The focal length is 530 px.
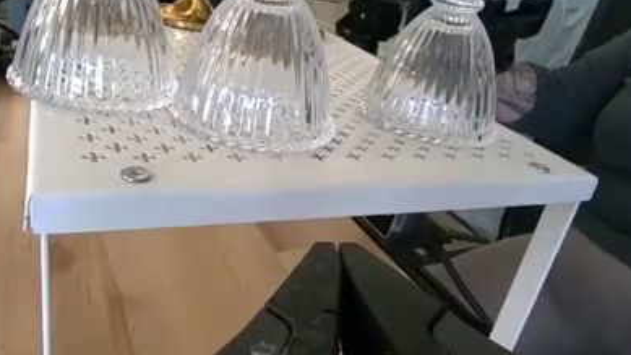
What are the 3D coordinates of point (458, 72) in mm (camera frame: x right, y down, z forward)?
(66, -49, 247)

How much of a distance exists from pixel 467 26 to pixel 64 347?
272mm

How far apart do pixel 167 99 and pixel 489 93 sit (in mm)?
149

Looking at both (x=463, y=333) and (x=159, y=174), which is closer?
(x=463, y=333)

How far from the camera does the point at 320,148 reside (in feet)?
0.679

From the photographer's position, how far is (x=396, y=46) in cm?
26.1

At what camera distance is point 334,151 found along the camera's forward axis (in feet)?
0.684

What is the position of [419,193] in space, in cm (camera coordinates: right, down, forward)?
(3.9, 0.6, 19.9)

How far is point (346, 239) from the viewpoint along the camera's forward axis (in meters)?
0.448

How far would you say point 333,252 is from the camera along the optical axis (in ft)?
0.333

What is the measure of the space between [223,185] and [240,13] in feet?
0.239

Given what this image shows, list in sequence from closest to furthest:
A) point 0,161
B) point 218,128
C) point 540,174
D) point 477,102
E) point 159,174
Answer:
point 159,174
point 218,128
point 540,174
point 477,102
point 0,161

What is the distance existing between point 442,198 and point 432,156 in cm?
2.4

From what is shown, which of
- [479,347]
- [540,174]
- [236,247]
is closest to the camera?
[479,347]

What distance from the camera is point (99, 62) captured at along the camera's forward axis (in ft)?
0.659

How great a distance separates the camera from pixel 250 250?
40.4cm

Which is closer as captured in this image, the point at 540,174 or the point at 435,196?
the point at 435,196

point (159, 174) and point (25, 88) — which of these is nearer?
point (159, 174)

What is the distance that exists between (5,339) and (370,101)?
23.8 cm

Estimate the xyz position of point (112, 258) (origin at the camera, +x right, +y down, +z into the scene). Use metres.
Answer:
(-0.144, 0.057, 0.365)

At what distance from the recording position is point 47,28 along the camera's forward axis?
7.82 inches

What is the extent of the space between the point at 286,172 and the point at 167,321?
184 millimetres

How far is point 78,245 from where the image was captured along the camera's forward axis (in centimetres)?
37.0
